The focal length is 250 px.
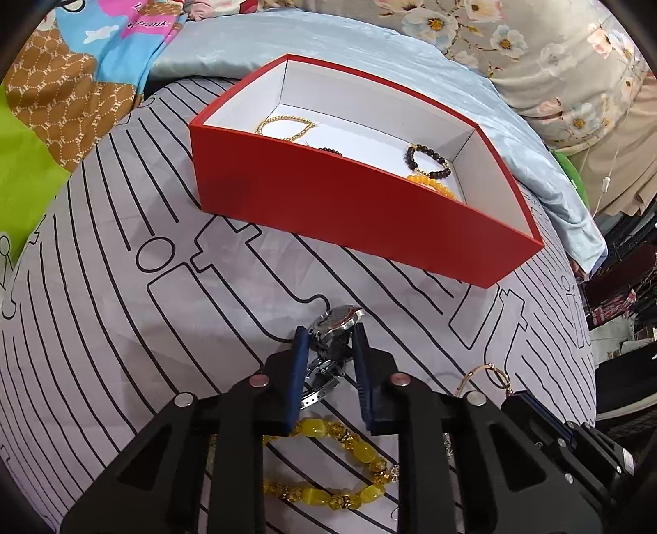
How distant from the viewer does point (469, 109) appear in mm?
358

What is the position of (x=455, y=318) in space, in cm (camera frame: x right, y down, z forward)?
(8.8, 3.6, 15.8)

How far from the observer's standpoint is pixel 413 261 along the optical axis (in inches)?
6.45

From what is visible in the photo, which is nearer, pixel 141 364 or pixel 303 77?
pixel 141 364

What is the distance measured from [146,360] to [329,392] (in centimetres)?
9.7

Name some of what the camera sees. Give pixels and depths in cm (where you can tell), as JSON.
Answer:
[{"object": "yellow bead bracelet", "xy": [329, 460]}, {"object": "watch", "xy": [335, 325], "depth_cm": 12.1}, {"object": "red box", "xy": [349, 214], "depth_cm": 13.6}, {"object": "dark bead bracelet", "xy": [427, 160]}, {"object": "gold chain", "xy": [283, 123]}]

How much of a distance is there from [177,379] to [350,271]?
4.61 inches

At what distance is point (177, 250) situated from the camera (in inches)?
5.18

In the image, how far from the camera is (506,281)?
19.2 cm

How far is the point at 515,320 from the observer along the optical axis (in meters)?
0.174

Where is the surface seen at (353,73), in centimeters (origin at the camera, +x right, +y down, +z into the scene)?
(2.5, -19.8, 20.3)

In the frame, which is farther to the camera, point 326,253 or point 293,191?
point 326,253

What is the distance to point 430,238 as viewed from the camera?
0.141 m

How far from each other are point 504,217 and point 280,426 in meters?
0.214

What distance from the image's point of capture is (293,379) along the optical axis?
0.077 m

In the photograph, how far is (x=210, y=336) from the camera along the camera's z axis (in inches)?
4.55

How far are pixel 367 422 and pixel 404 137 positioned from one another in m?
0.285
